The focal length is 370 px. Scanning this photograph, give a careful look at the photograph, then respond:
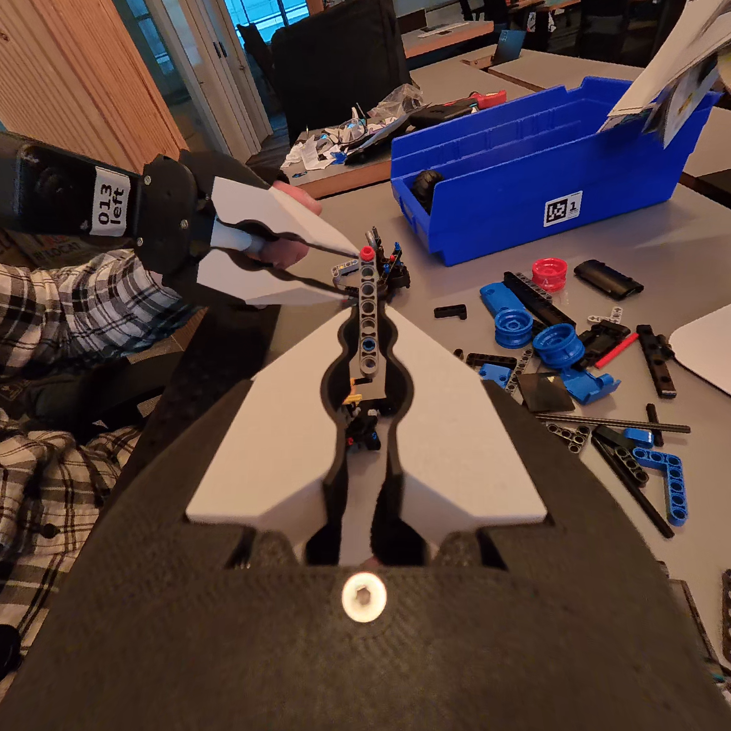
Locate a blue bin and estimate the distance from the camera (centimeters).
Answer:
[546,173], 35.4 centimeters

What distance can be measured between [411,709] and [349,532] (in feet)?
0.70

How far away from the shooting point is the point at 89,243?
7.810ft

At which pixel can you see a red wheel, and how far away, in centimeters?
(549, 272), 34.5 centimeters

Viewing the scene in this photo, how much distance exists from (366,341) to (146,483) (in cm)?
8.8

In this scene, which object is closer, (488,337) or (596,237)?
(488,337)

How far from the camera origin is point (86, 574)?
0.06 metres

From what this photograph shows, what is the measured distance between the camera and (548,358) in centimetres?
28.1

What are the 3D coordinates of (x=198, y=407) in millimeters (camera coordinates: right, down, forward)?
(-149, 36, 332)

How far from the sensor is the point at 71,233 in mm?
201

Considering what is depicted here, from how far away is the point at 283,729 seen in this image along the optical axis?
4.1 centimetres

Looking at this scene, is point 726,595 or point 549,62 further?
point 549,62

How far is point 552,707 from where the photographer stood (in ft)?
0.14

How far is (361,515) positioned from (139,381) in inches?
18.64

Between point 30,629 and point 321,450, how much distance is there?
315mm

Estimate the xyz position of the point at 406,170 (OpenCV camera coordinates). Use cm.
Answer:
(6.0, -28.6, 51.9)

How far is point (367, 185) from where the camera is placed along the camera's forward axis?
690mm

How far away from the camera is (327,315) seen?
0.42 m
